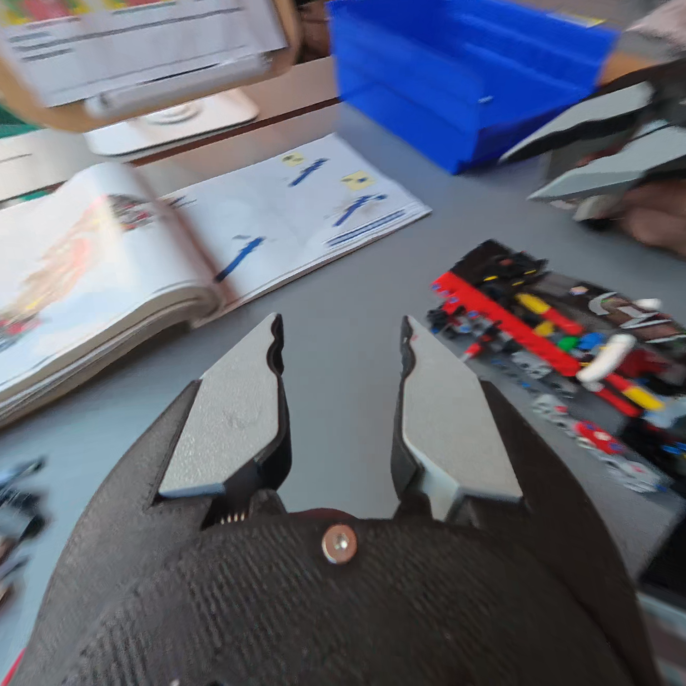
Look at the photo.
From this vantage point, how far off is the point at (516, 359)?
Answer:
0.212 metres
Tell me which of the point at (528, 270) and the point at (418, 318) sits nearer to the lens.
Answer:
the point at (528, 270)
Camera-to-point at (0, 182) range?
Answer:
0.345 metres
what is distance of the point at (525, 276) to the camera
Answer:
0.203 metres
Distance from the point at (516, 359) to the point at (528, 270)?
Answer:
0.065 metres
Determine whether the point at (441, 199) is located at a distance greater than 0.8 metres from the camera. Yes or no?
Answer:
no
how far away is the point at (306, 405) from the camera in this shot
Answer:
0.209 metres
